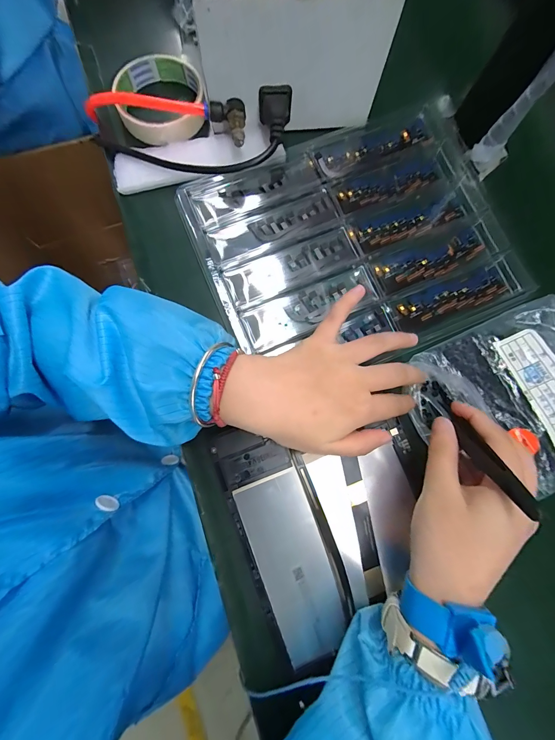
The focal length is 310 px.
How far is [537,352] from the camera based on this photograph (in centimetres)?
26.6

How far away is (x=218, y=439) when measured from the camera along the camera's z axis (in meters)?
0.25

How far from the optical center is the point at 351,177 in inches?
11.94

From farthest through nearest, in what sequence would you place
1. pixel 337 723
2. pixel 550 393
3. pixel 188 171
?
pixel 188 171, pixel 550 393, pixel 337 723

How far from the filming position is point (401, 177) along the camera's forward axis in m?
0.31

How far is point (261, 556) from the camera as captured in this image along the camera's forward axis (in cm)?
23.5

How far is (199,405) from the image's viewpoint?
205 mm

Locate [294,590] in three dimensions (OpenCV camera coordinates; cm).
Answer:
(1.2, 16.2, 23.1)

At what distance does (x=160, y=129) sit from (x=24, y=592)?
1.251 ft

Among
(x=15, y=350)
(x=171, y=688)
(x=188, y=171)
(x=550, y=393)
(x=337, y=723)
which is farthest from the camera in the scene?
(x=171, y=688)

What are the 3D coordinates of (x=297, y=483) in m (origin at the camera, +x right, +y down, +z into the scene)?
(0.016, 0.088, 0.243)

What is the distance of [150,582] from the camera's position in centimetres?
26.7

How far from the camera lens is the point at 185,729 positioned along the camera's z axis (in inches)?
31.79

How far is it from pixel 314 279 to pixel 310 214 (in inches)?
2.65

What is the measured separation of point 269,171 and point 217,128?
0.06 metres

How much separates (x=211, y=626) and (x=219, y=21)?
564mm

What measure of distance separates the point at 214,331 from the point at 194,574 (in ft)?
0.93

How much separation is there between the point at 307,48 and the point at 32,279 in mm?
280

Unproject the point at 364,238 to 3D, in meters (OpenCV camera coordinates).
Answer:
(0.081, -0.123, 0.294)

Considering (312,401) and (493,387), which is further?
(493,387)

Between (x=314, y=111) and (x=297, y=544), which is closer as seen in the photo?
(x=297, y=544)

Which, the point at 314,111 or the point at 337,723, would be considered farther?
the point at 314,111

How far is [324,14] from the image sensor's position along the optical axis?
23.0 cm
